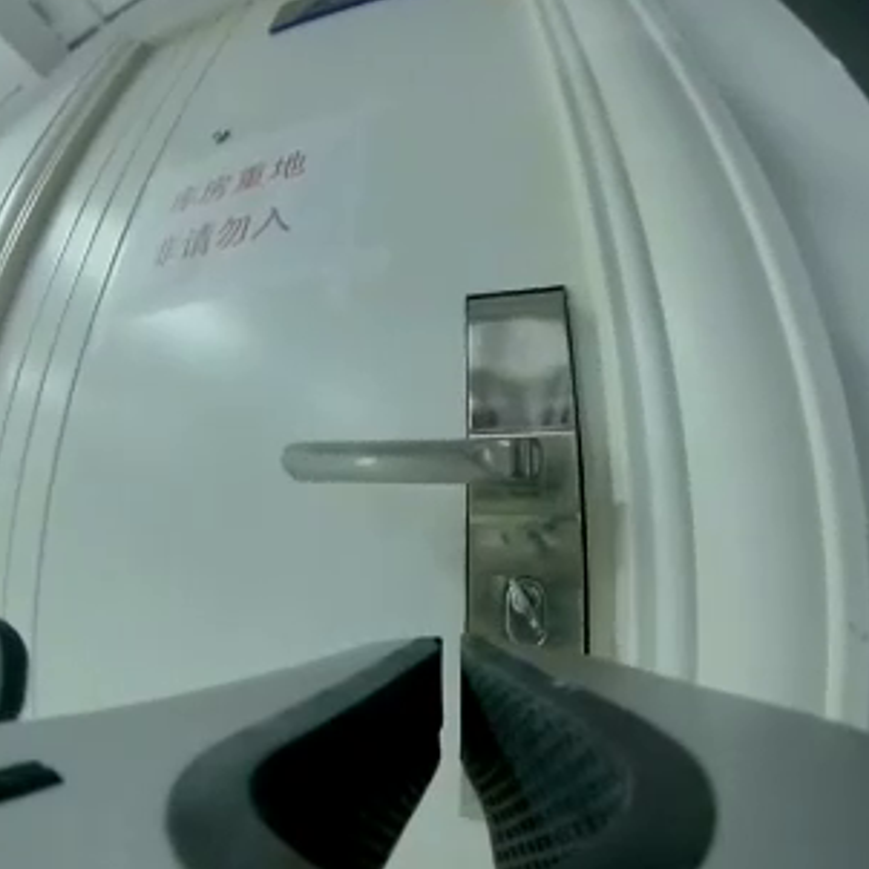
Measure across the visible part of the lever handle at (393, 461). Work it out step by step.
True size ~ 13.2 cm
Endpoints: (283, 461), (539, 461)
Size in the image = 539 - 283 = 256 px
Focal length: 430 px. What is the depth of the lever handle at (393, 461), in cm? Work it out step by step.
Distance from the camera = focal length * true size / size in the image = 430 * 13.2 / 256 = 22.2 cm
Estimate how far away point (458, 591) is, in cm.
24.9
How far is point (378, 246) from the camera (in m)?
0.338
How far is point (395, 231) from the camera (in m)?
0.339
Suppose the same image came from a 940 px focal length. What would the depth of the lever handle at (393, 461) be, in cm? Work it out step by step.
Distance from the camera = focal length * true size / size in the image = 940 * 13.2 / 256 = 48.5 cm
